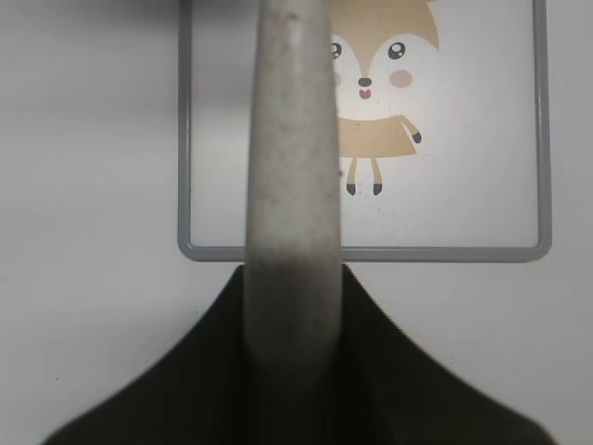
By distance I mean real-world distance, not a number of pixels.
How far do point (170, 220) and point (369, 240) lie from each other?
0.12 m

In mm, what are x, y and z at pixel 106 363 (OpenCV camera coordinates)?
(-117, 97, 280)

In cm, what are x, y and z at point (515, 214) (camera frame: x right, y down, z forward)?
(12.9, 0.6, 27.2)

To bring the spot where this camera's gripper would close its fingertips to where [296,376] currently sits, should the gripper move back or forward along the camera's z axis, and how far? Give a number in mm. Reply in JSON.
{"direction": "back", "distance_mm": 38}

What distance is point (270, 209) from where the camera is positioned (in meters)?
0.08

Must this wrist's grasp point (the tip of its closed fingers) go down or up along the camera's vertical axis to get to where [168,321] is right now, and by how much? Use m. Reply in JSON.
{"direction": "down", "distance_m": 0.046}

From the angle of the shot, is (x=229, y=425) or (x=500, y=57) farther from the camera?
(x=500, y=57)

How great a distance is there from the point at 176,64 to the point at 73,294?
15.6 cm

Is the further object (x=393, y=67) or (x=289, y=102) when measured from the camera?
(x=393, y=67)

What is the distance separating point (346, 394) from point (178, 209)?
0.21 metres

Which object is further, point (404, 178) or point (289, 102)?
point (404, 178)

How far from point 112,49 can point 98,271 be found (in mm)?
138

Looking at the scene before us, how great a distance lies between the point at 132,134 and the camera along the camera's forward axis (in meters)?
0.28

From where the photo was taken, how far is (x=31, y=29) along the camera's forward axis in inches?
11.39

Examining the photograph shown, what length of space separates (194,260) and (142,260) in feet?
0.11

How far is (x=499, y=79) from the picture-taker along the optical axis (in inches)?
10.89

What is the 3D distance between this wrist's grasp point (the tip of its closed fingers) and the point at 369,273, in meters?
0.16

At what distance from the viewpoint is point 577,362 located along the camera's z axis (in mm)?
273

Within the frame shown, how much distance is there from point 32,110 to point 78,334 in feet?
0.47

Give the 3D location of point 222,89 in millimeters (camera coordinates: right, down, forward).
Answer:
(-46, -71, 281)

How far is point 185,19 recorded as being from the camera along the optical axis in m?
0.28

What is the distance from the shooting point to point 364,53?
28.0cm

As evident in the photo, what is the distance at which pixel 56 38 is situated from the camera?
0.29 metres

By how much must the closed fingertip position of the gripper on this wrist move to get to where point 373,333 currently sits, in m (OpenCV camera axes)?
(0.015, -0.002, -0.037)

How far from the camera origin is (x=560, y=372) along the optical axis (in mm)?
273
